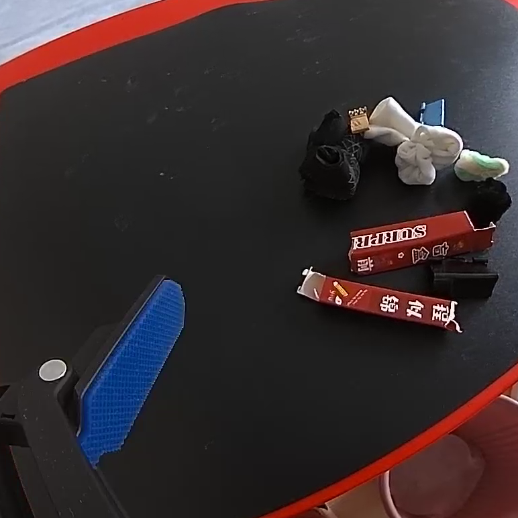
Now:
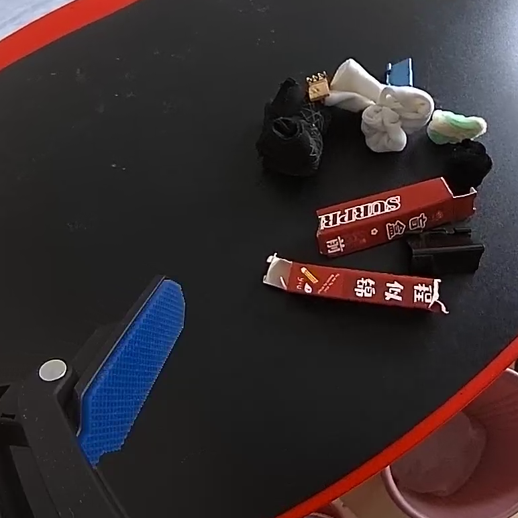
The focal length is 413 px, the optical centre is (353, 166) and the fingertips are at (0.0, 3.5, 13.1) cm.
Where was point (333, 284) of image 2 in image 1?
[361, 299]
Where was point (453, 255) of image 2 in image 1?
[470, 281]
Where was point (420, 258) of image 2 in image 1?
[440, 281]
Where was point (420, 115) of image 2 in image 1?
[449, 153]
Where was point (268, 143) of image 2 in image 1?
[311, 168]
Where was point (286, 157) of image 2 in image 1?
[327, 182]
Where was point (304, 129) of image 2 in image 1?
[345, 158]
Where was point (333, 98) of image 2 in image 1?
[372, 132]
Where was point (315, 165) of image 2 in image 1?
[351, 191]
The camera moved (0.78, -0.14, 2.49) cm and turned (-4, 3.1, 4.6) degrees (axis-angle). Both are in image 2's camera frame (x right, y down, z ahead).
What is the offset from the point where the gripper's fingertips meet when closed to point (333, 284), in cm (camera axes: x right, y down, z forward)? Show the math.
Same point in image 1: (361, 299)
Lens distortion: small
Corrected for the turn = (361, 299) rotated by (4, -3.1, -4.6) degrees = (348, 268)
Parallax in y = 268 − 284 = -16 px
Pixels from centre = 268 − 166 = 102 px
Depth = (focal length × move down − pixels from centre × move ahead) ÷ parallax = (413 × (-0.14) − 102 × 2.49) ÷ (-16) = (-57.82 − 253.98) ÷ (-16) = -311.8 ÷ (-16) = 19.5 cm
Right of the camera ≈ -1.0 cm
Down from the camera ≈ 5.8 cm
From the fingertips = (right, down, depth) − fingertips = (-1.0, 5.8, 19.5) − (0.0, 3.5, 13.1) = (-1.0, 2.3, 6.4) cm
Between the fingers? no
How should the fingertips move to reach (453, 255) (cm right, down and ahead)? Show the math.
Same point in image 1: (470, 281)
Lens distortion: too large to triangulate
Depth by eye ≈ 20.8 cm
Right of the camera ≈ 5.2 cm
Down from the camera ≈ 4.7 cm
From the fingertips = (right, down, depth) − fingertips = (5.2, 4.7, 20.8) − (0.0, 3.5, 13.1) = (5.2, 1.2, 7.7) cm
Between the fingers? no
